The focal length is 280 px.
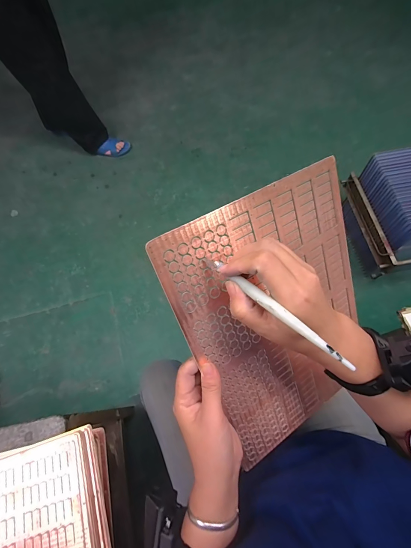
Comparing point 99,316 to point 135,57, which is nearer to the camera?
point 99,316

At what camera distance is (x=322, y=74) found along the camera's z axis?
5.091 feet

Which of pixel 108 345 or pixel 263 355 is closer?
pixel 263 355

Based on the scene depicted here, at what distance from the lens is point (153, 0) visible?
1.875 metres

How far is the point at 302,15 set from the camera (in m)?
1.804

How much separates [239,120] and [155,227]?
30.08 inches

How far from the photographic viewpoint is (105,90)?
165.3 cm

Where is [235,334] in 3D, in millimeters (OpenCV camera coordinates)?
(33, 67, 313)

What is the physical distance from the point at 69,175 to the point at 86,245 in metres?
0.428

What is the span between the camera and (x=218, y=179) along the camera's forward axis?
1.368 meters

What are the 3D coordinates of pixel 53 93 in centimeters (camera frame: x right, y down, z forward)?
(-61.5, -72.7, 114.1)

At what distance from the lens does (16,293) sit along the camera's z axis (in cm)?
117.3

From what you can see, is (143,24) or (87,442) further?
(143,24)

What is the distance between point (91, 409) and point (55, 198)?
968 millimetres

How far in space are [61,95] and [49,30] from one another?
205 mm

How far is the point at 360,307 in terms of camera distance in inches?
45.72

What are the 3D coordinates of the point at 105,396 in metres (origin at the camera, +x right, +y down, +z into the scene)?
(-0.356, 0.435, 1.001)

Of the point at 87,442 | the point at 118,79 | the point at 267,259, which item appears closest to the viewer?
the point at 267,259

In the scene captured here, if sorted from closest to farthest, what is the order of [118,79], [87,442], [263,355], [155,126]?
[263,355]
[87,442]
[155,126]
[118,79]

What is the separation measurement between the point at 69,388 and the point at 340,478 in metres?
0.974

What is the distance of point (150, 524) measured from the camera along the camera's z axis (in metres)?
0.304

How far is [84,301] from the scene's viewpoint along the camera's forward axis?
3.786 feet

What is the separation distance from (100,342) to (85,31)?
6.356 feet
